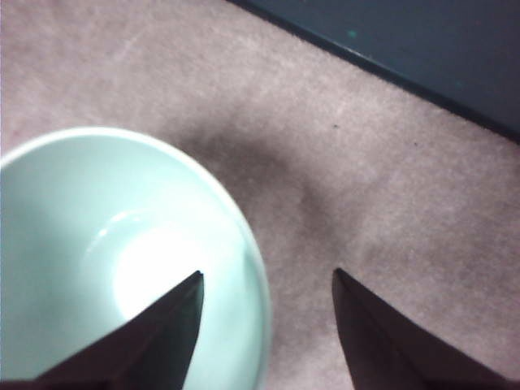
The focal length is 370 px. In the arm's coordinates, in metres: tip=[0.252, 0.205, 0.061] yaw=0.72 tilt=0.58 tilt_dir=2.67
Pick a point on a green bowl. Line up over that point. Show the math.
Green bowl: at (112, 215)
Going straight down, the gripper lands at: (270, 281)
Gap right in the picture ≈ -0.077 m
Gap up in the picture ≈ 0.026 m
Picture right, in the arm's axes = (cos(yaw), sin(yaw)) = (cos(0.72), sin(0.72)) = (0.752, 0.659)
Picture up, in the arm's axes = (-sin(yaw), cos(yaw)) = (-0.659, 0.752)
Move = gap right × picture right + gap up × picture up = -0.077 × (0.752, 0.659) + 0.026 × (-0.659, 0.752) = (-0.075, -0.031) m
Target = tip + move = (0.252, 0.205) + (-0.075, -0.031) = (0.177, 0.174) m
Length of the move = √((-0.075)² + (-0.031)²) = 0.081 m
Lined up before the move (within 0.02 m)? 0.081 ≥ 0.02, so no
